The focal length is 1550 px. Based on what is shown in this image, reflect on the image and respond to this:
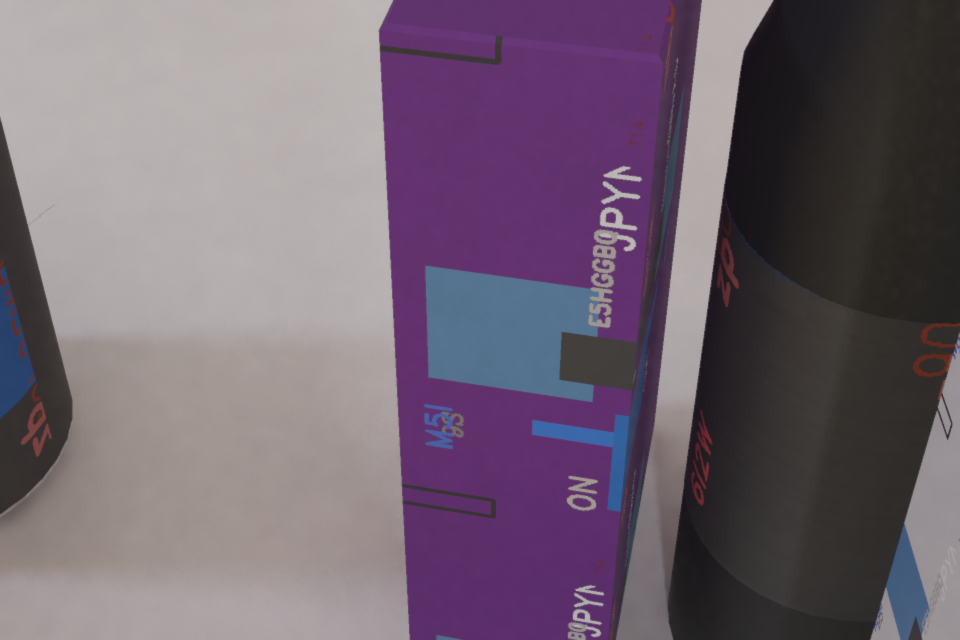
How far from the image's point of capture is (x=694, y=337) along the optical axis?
1.313 ft

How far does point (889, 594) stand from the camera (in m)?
0.211

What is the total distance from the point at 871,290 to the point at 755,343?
2.8 cm

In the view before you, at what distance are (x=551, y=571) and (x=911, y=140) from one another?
106 mm

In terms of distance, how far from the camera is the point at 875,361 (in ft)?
0.795

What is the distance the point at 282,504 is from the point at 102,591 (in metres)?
0.045

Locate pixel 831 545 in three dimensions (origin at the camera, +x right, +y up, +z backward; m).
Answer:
(0.062, -0.040, -0.273)

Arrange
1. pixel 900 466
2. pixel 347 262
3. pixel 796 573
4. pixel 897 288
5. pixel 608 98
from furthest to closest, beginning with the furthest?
pixel 347 262, pixel 796 573, pixel 900 466, pixel 897 288, pixel 608 98

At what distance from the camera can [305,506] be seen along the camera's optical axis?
358 millimetres

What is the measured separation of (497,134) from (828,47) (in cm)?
4.9

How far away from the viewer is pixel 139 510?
35.8 cm

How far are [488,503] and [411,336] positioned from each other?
0.040 metres

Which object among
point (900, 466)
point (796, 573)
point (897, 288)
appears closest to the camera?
point (897, 288)

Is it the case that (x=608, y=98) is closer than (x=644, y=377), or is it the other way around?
(x=608, y=98)

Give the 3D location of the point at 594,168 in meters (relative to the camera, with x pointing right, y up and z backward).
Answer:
(0.016, 0.021, -0.218)

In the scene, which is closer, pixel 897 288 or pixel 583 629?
pixel 897 288

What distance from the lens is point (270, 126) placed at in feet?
1.534

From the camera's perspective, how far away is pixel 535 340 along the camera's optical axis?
24.3 centimetres

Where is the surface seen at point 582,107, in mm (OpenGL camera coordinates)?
(14, 29, -212)

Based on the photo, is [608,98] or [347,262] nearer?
[608,98]

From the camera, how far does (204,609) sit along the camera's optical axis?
0.337 metres

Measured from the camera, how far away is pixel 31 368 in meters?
0.342

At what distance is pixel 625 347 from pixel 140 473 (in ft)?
0.542
